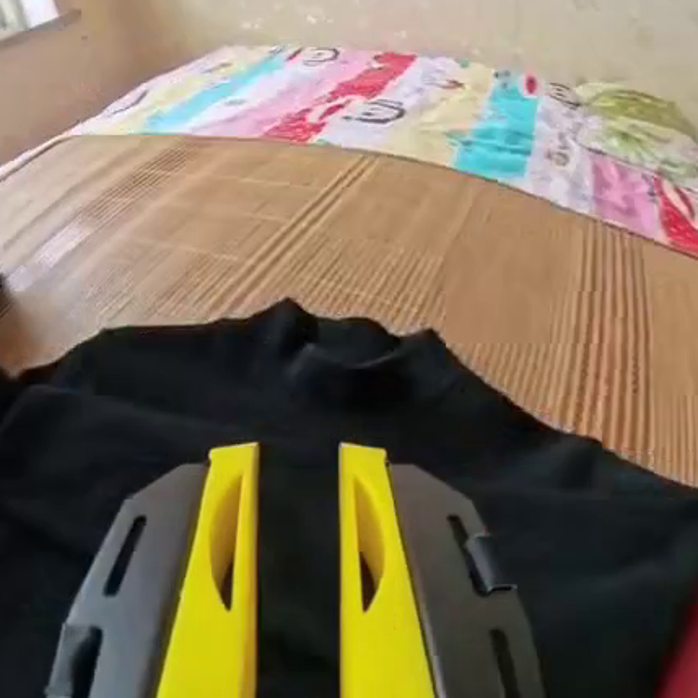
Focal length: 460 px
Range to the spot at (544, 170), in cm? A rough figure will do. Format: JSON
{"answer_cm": 83}
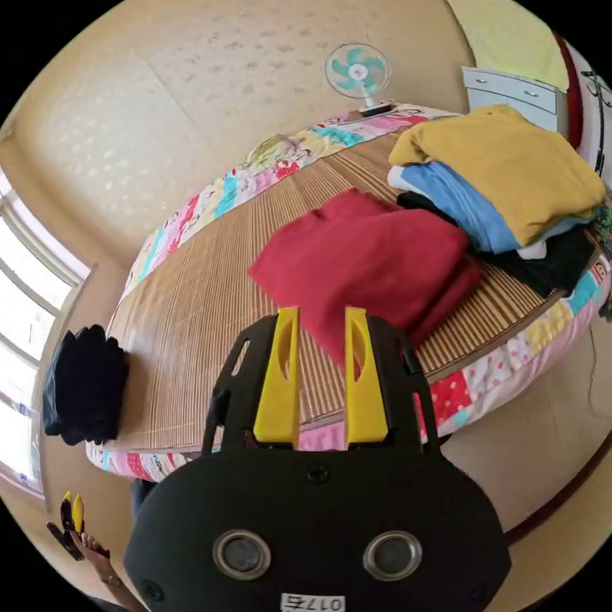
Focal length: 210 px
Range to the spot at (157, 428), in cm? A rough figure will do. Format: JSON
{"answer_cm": 41}
